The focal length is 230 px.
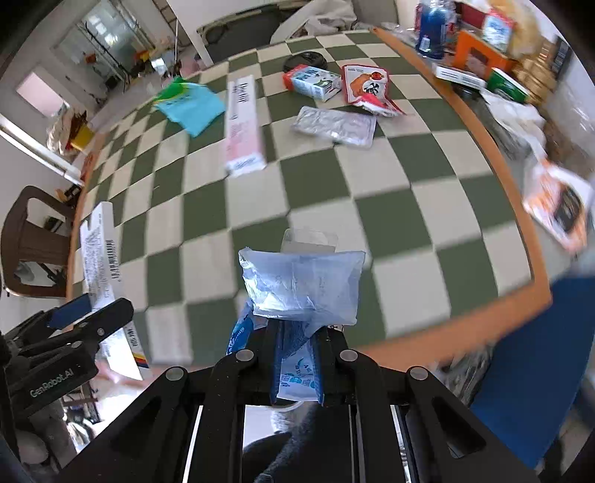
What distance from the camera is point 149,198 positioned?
0.337 metres

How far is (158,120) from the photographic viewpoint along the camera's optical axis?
40.7cm

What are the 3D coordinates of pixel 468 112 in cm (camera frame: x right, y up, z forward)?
(30.0, 24.9, 25.7)

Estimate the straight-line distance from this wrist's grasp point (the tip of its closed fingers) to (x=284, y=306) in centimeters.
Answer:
3.7

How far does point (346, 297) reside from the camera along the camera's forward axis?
100 mm

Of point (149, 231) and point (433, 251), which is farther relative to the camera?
point (149, 231)

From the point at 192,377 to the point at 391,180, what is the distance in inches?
11.09

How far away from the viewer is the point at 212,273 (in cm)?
27.5

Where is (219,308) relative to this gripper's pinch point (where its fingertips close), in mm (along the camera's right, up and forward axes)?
(-94, -29, 132)

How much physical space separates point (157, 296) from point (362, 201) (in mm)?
304

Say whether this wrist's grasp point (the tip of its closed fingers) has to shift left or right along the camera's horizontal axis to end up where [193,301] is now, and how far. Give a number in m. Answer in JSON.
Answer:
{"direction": "left", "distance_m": 0.134}

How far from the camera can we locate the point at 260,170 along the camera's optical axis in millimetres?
300

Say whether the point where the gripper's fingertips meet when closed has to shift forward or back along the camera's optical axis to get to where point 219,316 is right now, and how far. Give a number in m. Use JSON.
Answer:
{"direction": "forward", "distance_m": 0.130}

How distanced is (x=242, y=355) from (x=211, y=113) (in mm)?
420

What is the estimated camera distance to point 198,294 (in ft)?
0.892

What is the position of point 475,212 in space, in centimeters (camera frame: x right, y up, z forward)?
(22.9, 5.4, 22.7)

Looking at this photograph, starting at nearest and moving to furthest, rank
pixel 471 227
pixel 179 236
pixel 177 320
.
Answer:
1. pixel 471 227
2. pixel 177 320
3. pixel 179 236

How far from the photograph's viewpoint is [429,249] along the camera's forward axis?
0.231 meters

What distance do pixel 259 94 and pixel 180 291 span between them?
364mm

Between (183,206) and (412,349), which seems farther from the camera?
(183,206)

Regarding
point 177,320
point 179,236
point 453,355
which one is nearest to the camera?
point 453,355

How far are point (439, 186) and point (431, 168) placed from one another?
28mm

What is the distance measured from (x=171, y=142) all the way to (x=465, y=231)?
511 mm

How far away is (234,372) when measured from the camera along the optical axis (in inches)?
2.60

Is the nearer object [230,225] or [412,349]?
[412,349]

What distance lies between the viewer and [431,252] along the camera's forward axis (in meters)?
0.229

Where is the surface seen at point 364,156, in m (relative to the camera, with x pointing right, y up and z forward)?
(0.089, 0.130, 0.274)
